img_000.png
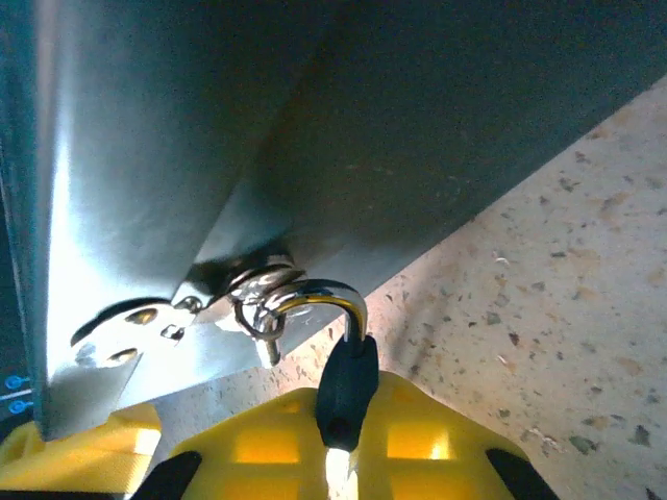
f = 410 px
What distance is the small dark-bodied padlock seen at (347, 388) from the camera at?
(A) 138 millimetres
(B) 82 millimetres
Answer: (B) 82 millimetres
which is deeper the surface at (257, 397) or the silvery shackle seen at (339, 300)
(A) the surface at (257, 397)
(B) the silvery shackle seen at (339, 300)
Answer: (A) the surface at (257, 397)
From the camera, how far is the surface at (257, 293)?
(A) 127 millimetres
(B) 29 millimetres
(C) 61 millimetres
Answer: (C) 61 millimetres
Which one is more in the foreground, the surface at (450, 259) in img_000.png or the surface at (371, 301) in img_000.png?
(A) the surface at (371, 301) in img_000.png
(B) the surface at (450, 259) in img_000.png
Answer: (B) the surface at (450, 259) in img_000.png
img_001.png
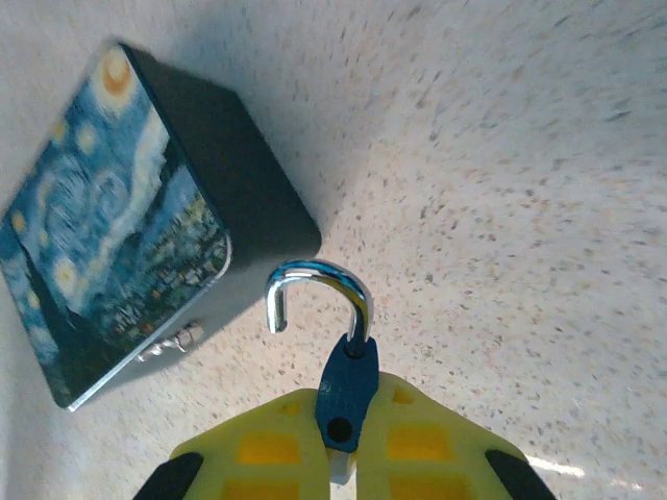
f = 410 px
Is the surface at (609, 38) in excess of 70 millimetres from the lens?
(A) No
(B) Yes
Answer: (B) Yes
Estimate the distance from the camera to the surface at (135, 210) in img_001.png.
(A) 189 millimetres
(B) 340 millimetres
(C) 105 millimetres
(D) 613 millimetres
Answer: (A) 189 millimetres
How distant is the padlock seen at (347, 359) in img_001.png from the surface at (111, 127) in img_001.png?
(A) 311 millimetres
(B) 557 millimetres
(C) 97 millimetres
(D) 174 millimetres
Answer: (D) 174 millimetres
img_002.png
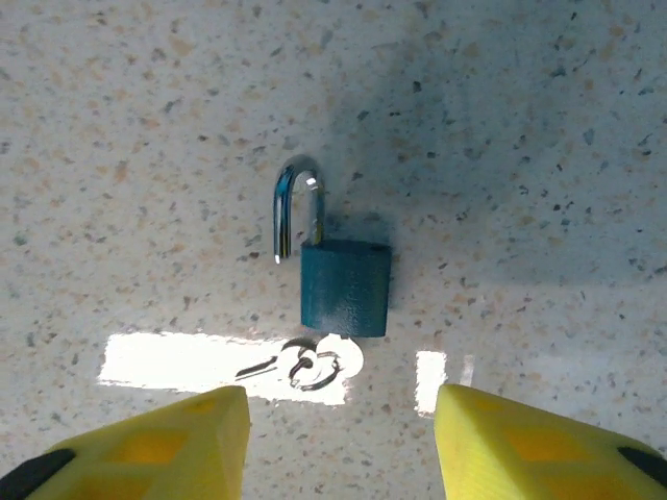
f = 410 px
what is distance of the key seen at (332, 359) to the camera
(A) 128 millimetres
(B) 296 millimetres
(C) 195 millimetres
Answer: (A) 128 millimetres
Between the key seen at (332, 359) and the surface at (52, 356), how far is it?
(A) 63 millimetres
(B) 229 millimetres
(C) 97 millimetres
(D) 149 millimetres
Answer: (C) 97 millimetres
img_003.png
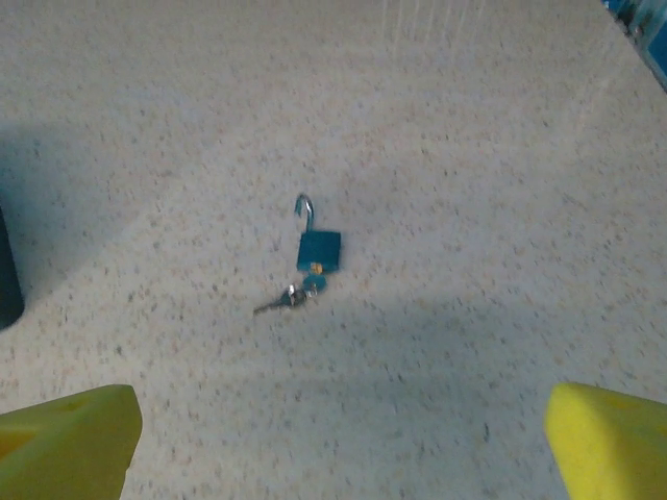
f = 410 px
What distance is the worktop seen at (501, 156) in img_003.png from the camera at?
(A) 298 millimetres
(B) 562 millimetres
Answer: (A) 298 millimetres
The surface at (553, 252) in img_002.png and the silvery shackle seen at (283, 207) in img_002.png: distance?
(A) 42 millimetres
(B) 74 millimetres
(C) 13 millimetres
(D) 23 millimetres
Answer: (B) 74 millimetres
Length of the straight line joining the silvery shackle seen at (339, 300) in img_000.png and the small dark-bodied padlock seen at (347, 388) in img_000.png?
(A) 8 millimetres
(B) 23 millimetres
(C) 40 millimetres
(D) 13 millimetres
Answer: (B) 23 millimetres
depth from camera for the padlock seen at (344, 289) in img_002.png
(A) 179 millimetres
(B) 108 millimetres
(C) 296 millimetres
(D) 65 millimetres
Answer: (B) 108 millimetres
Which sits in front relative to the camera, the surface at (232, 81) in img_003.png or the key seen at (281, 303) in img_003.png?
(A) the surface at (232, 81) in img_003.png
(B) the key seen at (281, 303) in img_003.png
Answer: (B) the key seen at (281, 303) in img_003.png
